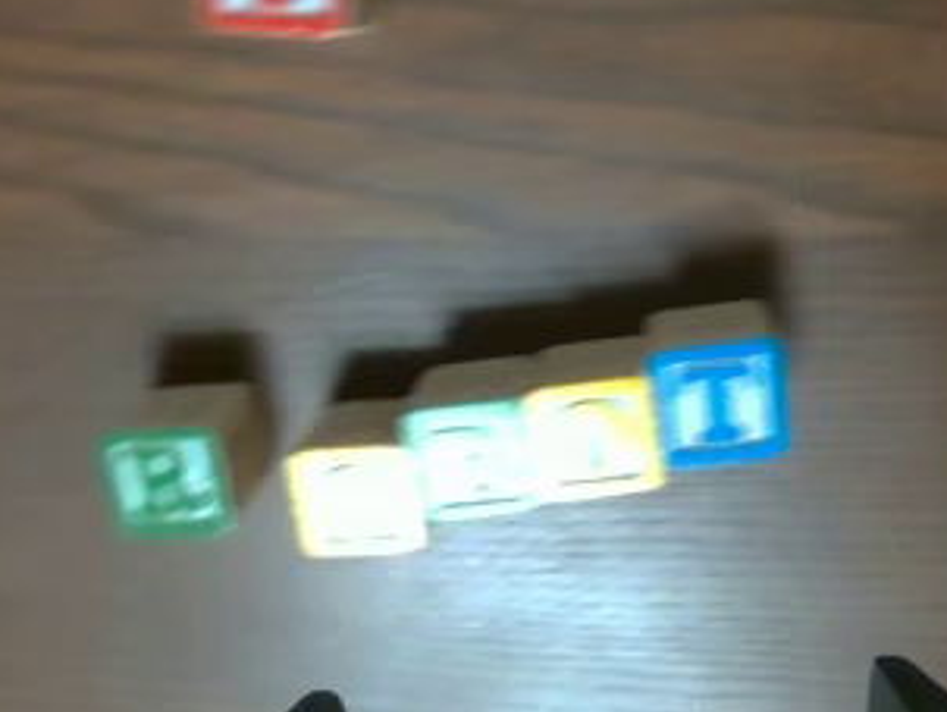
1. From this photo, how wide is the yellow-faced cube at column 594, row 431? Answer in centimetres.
It's about 3.0 cm across.
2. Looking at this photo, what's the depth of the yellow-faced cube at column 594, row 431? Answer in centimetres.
Somewhere near 24.2 cm.
